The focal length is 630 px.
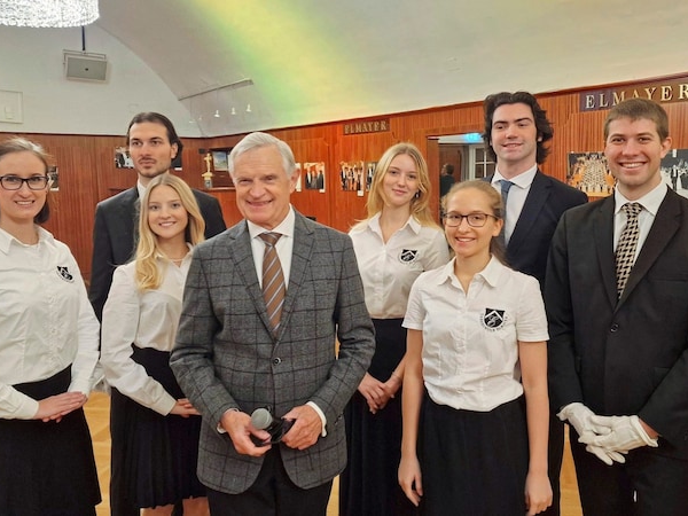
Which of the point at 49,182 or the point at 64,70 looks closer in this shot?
the point at 49,182

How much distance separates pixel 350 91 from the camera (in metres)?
7.89

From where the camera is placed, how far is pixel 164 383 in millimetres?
2520

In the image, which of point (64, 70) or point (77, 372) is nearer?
point (77, 372)

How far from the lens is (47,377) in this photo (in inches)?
90.8

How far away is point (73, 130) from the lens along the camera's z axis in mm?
11103

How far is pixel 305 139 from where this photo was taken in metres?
9.18

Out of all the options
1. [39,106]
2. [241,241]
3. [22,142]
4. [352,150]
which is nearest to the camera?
[241,241]

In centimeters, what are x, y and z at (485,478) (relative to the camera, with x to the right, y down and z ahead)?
(48, 75, 215)

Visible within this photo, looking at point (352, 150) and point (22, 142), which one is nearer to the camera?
point (22, 142)

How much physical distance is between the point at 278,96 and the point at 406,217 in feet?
22.4

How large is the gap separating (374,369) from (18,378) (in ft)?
4.52

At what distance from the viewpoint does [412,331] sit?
7.67ft

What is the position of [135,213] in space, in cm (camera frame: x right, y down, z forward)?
(-100, -21, 307)

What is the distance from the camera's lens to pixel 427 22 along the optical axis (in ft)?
19.6

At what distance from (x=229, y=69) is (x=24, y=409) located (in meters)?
8.12

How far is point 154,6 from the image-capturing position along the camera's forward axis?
9124 millimetres

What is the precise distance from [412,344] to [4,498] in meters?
1.52

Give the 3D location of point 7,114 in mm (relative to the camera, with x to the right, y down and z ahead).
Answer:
(-5489, -2350, 10429)

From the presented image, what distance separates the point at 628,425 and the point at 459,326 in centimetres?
63

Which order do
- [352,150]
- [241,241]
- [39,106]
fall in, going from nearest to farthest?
[241,241], [352,150], [39,106]

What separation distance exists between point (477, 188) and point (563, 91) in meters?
3.55

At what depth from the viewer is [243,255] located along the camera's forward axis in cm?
196
